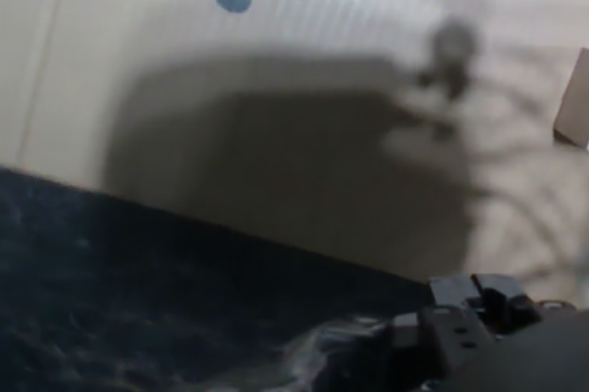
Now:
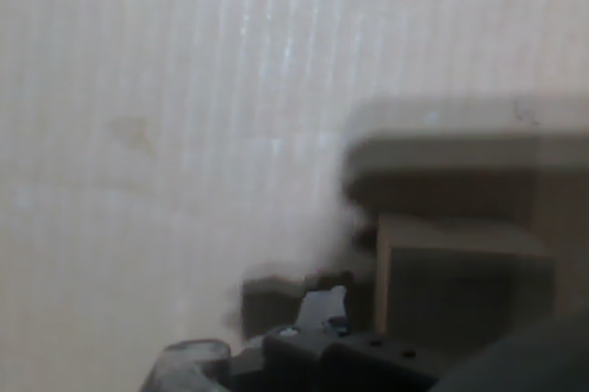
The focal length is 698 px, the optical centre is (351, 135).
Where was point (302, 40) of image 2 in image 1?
out of view
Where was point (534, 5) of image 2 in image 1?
out of view
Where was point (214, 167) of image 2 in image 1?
[493, 1]
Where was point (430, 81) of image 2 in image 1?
out of view
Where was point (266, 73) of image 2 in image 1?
out of view
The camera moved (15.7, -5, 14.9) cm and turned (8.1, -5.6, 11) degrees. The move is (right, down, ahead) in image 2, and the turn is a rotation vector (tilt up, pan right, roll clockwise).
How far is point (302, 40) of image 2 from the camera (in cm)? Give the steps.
Match in image 1: out of view, so can't triangulate
Depth ≈ 24.4 cm
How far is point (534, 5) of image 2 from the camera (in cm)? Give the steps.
Match in image 1: out of view, so can't triangulate
Depth ≈ 24.6 cm
